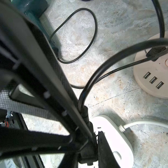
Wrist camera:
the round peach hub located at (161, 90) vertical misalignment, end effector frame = Up 9 mm
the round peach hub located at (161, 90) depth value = 155 mm
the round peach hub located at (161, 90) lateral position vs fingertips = Right 120 mm
